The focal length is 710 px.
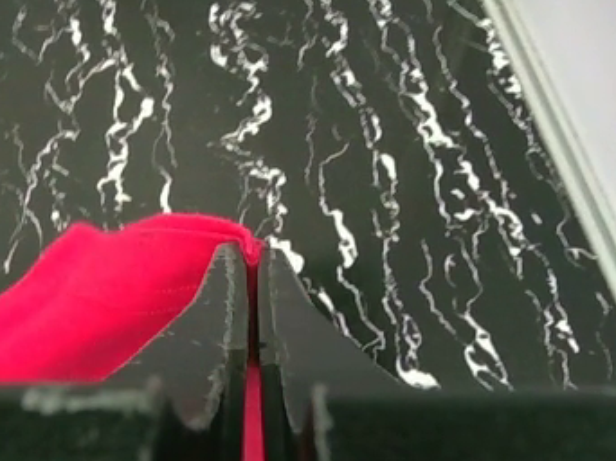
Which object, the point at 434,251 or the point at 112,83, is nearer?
the point at 434,251

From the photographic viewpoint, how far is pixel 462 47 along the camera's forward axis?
697 mm

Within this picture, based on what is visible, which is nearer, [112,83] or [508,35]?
[112,83]

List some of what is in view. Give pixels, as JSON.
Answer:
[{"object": "red cloth", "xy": [76, 301]}]

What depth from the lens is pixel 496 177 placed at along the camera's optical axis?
637 mm

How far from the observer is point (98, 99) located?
63.2 centimetres

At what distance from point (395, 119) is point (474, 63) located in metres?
0.109

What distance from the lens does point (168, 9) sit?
684 millimetres

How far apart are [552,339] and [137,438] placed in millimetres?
581

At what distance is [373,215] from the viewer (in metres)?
0.609

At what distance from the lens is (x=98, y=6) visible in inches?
26.73

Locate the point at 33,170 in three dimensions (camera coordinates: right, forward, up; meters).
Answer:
(-0.238, 0.595, 0.052)

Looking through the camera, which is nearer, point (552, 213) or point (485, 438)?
point (485, 438)

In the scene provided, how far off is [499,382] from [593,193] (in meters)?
0.200

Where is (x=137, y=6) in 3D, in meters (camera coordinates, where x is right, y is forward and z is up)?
(-0.171, 0.683, 0.225)

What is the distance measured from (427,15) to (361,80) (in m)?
0.113

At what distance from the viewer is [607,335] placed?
58.3 centimetres

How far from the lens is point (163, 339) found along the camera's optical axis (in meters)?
0.097
